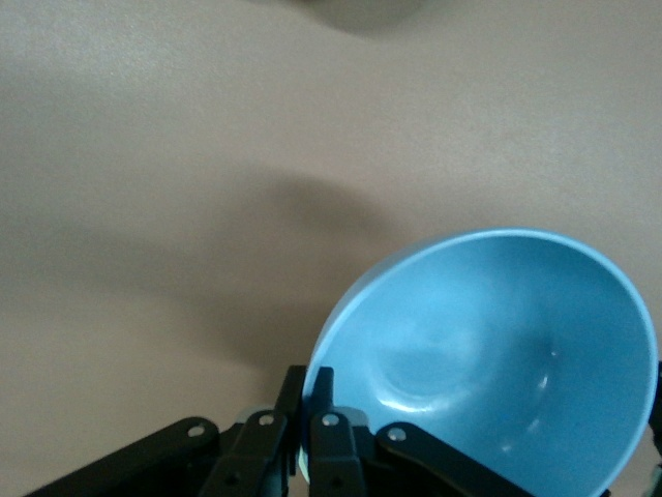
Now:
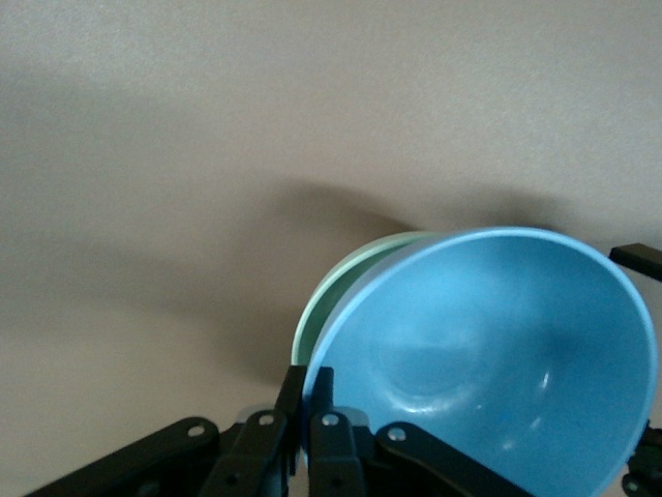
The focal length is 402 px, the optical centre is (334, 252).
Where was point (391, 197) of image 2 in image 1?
hidden
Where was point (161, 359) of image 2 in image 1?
hidden
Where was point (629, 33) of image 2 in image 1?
[570, 177]
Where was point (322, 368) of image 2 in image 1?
on the gripper
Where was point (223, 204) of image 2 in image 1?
[240, 303]
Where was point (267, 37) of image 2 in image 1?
[282, 176]
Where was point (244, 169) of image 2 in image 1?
[259, 276]
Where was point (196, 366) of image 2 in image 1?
hidden
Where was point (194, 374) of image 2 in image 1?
hidden
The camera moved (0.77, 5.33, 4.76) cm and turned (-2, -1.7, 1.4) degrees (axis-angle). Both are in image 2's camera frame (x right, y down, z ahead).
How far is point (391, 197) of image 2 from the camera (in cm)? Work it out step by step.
Match in image 1: hidden, so can't triangulate
Depth ≈ 23.0 cm
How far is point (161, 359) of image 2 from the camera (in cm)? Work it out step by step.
Match in image 1: hidden, so can't triangulate
Depth ≈ 25.3 cm
